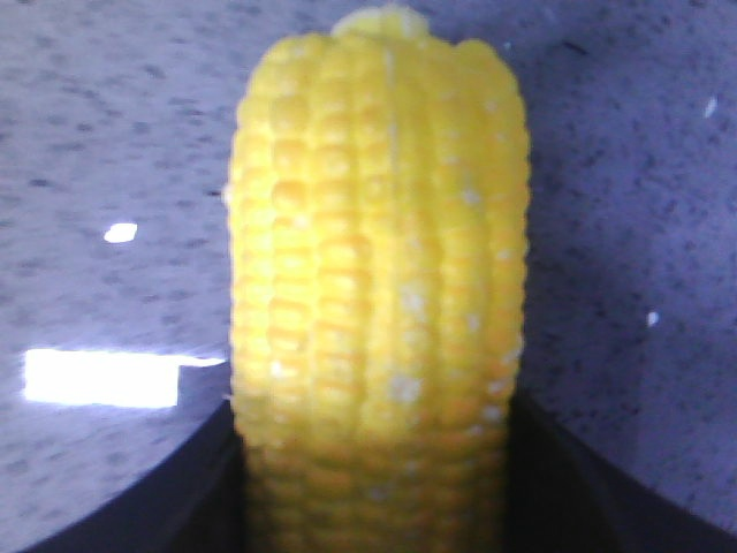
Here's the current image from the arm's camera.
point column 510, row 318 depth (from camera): 9 centimeters
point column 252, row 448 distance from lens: 8 centimeters
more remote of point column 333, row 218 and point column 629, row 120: Point column 629, row 120
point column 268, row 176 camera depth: 8 centimeters
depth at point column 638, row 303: 14 centimeters
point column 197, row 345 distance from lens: 14 centimeters
